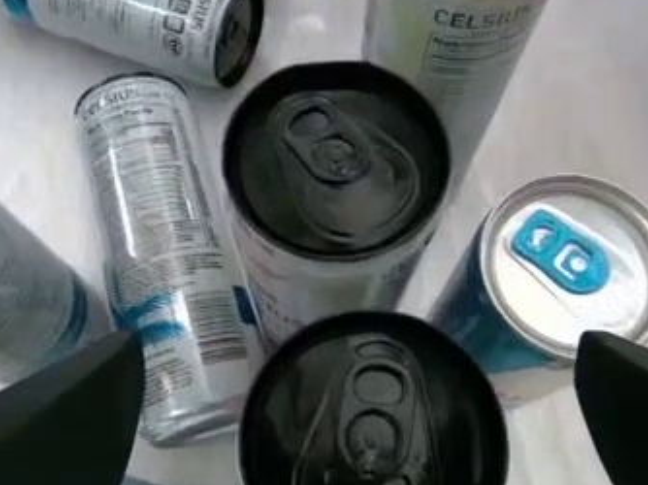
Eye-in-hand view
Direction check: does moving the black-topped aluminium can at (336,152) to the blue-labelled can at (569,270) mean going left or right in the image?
Right.

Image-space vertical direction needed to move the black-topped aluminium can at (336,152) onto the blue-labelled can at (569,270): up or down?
Down.

